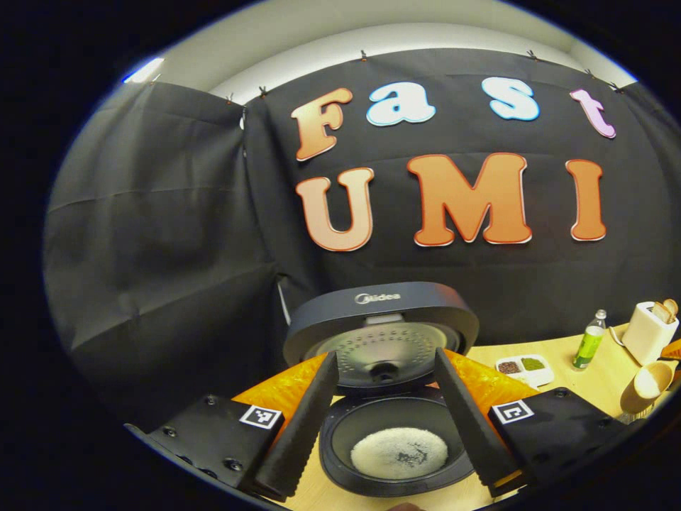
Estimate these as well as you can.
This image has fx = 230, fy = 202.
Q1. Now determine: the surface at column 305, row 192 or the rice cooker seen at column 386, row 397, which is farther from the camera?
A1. the surface at column 305, row 192

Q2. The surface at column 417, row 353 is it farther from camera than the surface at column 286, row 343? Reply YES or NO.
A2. YES

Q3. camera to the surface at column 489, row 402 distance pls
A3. ~6.2cm

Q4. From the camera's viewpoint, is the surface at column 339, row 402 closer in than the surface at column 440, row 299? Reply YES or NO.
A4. NO

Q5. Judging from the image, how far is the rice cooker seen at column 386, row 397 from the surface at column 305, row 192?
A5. ~80.5cm

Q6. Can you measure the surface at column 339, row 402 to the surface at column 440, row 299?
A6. ~31.4cm

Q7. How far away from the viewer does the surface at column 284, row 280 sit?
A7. ~103.7cm

